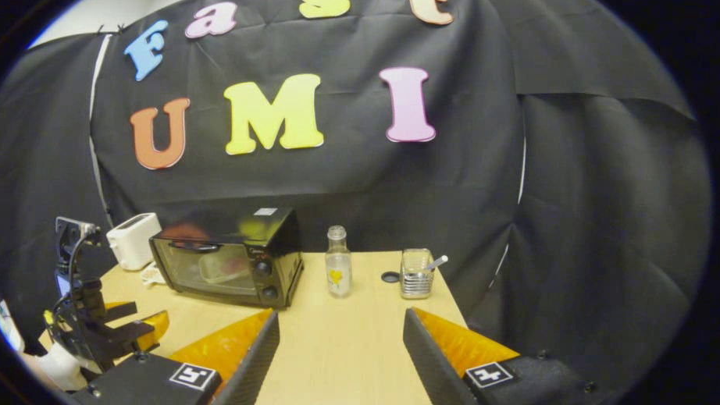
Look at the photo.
What's the distance from my viewpoint to point (x=330, y=83) in m? Tell me briefly.

0.768 metres from the camera.

Say whether point (x=343, y=399) sits closer to the lens than point (x=535, y=199) does. Write 1 for yes and 0 for no.

1

Judging by depth only, is point (x=388, y=75) nearer to the viewer than point (x=508, y=277)? Write 1 for yes and 0 for no.

1

